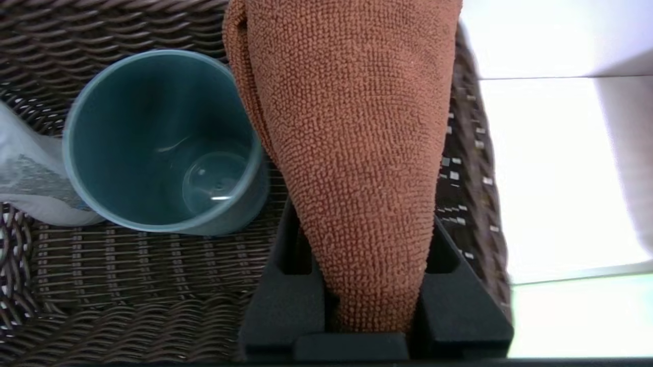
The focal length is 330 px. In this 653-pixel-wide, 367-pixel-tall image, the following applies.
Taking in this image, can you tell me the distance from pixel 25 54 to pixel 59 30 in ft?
0.103

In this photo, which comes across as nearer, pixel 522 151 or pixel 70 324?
pixel 70 324

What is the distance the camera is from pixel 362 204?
6.9cm

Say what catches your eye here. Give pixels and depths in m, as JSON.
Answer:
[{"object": "brown cloth", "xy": [357, 153], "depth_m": 0.070}, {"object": "cup", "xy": [164, 143], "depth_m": 0.190}]

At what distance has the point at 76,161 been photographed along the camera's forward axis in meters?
0.118

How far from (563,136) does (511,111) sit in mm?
49

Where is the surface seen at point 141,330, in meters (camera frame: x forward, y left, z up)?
(0.180, 0.102, -0.080)

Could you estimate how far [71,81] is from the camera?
0.197 meters

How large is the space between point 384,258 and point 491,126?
0.826ft

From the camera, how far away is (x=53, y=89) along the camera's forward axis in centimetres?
20.1

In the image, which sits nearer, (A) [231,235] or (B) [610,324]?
(A) [231,235]

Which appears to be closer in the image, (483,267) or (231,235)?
(483,267)

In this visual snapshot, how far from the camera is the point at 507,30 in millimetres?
217

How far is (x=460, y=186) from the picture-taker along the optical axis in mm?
160

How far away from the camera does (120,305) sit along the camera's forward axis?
0.207m

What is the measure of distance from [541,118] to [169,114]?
290 millimetres

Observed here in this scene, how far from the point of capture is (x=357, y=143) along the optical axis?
2.75 inches

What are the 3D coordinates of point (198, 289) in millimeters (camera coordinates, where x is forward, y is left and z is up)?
(216, 84, -69)
